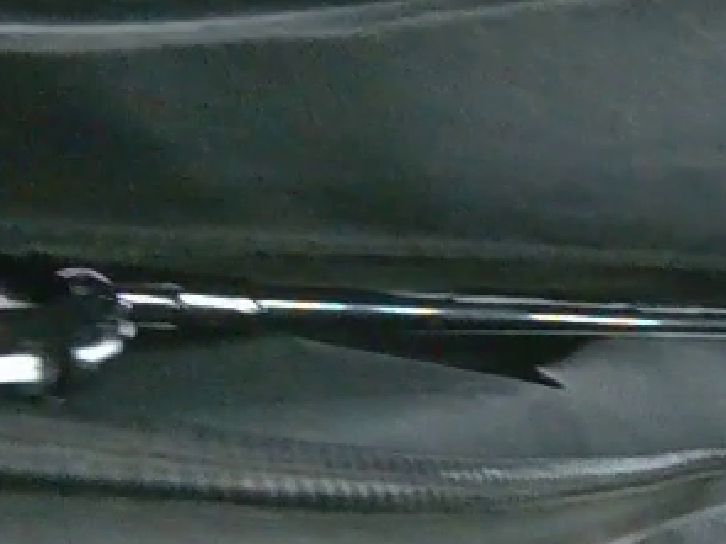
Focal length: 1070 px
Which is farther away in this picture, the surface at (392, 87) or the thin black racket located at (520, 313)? The thin black racket located at (520, 313).
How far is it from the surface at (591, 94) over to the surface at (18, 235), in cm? About 9.5 cm.
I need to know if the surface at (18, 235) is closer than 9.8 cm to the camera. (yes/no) No.
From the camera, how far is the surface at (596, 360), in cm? About 21.2 cm.
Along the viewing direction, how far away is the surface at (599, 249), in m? About 0.215 m.
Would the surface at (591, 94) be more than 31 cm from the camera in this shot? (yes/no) No.
